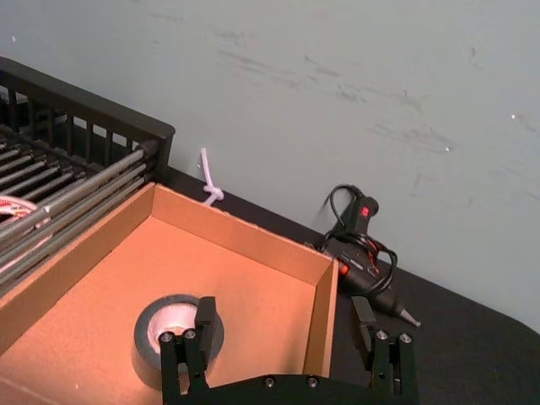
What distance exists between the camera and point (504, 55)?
0.975ft

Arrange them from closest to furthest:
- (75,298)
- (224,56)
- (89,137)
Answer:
(75,298), (89,137), (224,56)

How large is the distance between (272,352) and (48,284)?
0.17 metres

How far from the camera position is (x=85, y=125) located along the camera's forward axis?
40.6cm

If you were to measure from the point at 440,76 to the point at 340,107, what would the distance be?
9.9 centimetres

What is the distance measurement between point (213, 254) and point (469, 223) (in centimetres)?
28.9

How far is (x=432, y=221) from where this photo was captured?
38.7 cm

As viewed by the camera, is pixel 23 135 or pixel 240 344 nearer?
pixel 240 344

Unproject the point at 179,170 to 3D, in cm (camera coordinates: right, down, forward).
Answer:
(-12.3, -5.0, 44.1)

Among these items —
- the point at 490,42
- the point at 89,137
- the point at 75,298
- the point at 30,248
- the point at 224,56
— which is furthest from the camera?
the point at 224,56

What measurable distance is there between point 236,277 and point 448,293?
10.40 inches

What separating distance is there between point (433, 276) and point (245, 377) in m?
0.29

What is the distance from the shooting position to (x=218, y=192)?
1.298ft

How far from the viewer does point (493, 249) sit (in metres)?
0.38

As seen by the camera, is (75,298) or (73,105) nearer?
(75,298)

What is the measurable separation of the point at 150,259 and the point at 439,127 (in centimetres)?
31.1

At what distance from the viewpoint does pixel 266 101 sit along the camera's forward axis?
1.210ft

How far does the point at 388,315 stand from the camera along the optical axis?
0.33 m

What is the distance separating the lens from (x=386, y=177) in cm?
37.5

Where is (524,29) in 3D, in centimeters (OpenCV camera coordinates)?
(21.9, -15.5, 28.6)

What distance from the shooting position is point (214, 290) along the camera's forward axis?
0.955 feet

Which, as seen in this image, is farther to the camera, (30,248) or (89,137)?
(89,137)

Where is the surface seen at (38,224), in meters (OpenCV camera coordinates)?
(-0.144, 0.011, 0.203)
